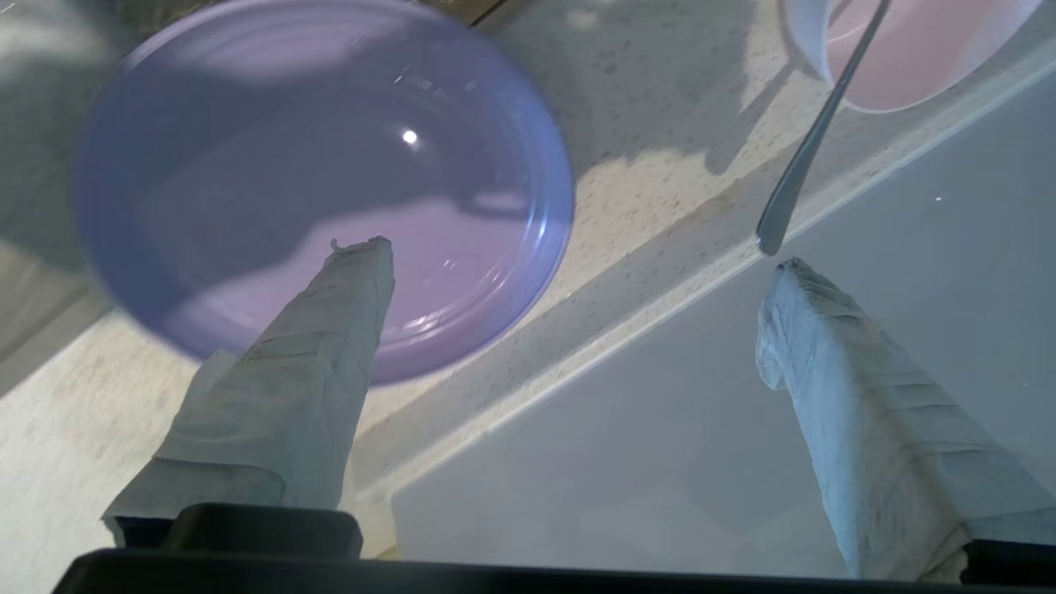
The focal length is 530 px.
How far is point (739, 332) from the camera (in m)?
0.298
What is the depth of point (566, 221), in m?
0.259
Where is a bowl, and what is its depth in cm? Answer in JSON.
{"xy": [925, 49], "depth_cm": 25.5}
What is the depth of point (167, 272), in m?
0.241
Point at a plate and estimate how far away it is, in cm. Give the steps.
Position in the image: (314, 166)
Edges: (73, 193), (572, 193)
Size in the image = 572 − 73 = 499 px
True size ≈ 20.6 cm
Depth = focal length × true size ÷ size in the image = 530 × 20.6 ÷ 499 = 21.9 cm
